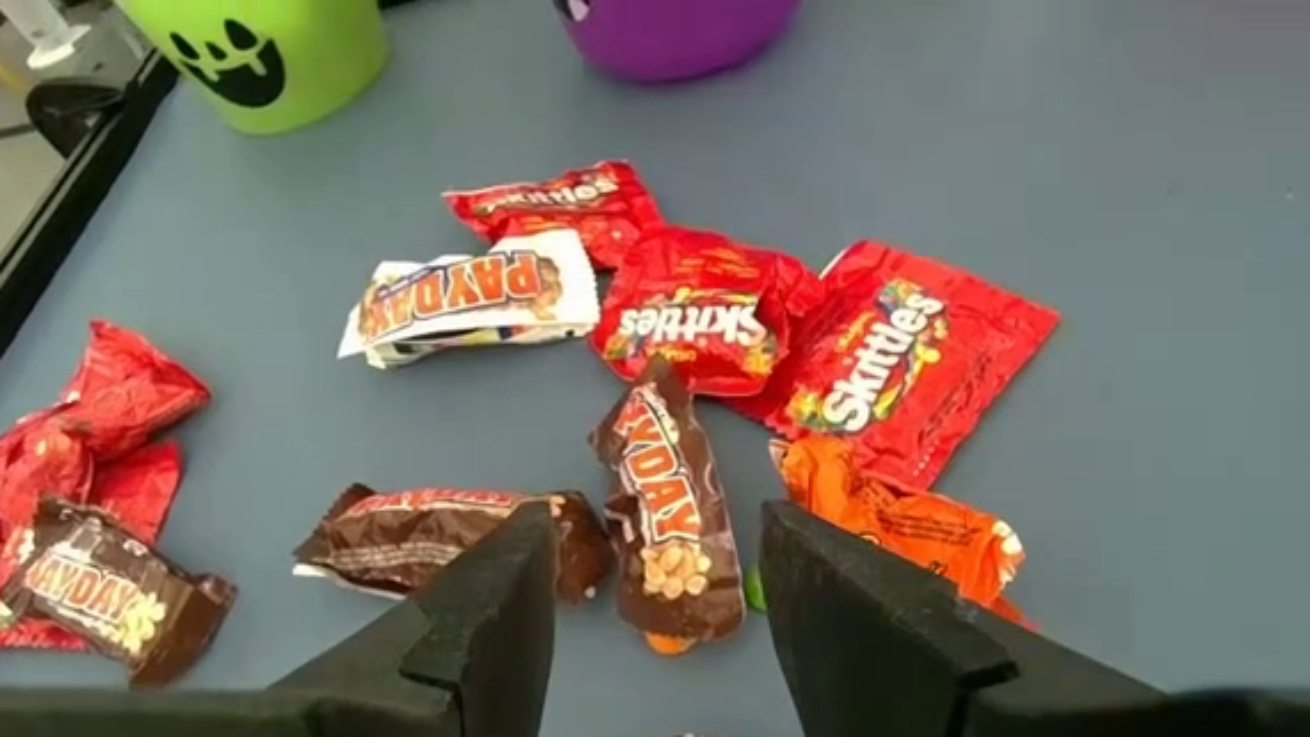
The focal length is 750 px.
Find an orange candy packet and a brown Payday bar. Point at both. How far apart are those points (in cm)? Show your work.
Orange candy packet: pixel (921, 525), depth ~ 18.8 cm
Brown Payday bar: pixel (92, 582), depth ~ 24.8 cm
Offset in the image plane ~ 25.3 cm
Depth offset = 24.8 - 18.8 = 6.0 cm
Total distance = sqrt(offset in the image plane**2 + depth offset**2) = sqrt(25.3**2 + 6.0**2) = 26.0 cm
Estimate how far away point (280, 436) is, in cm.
28.9
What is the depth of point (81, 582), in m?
0.249
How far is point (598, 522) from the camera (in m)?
0.225
